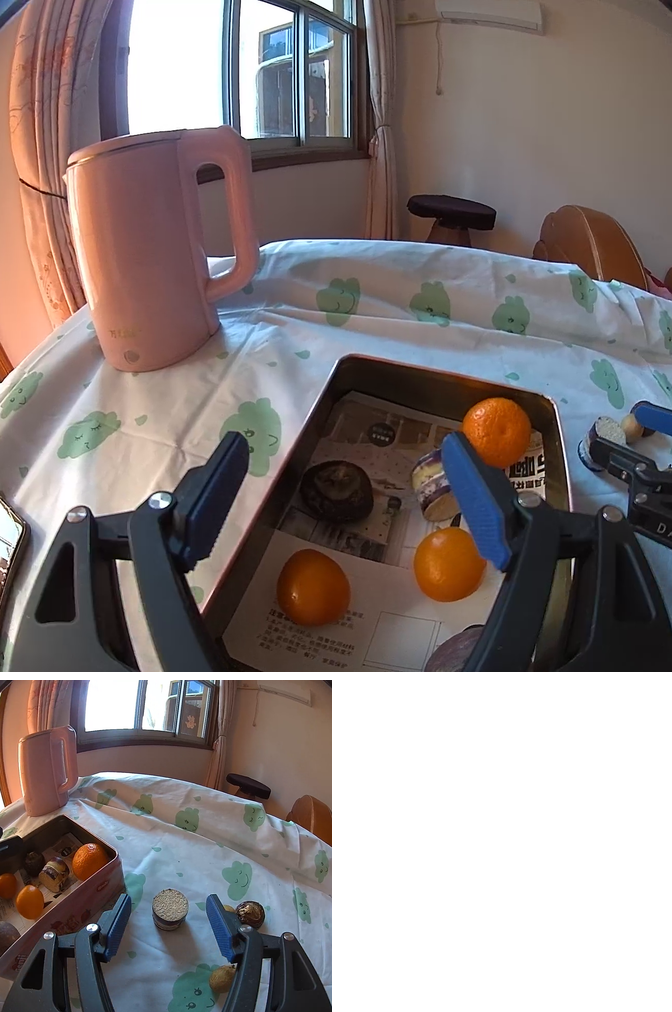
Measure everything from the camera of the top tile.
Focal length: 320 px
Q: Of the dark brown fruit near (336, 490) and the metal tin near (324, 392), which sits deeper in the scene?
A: the metal tin
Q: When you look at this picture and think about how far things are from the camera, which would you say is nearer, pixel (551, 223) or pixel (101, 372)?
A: pixel (101, 372)
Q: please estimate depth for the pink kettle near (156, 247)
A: 23.0 centimetres
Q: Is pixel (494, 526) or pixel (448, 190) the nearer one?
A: pixel (494, 526)
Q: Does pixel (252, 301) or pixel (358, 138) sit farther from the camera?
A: pixel (358, 138)
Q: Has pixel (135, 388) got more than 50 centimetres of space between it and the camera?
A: no
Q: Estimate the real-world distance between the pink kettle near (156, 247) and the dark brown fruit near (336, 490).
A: 23.3 centimetres
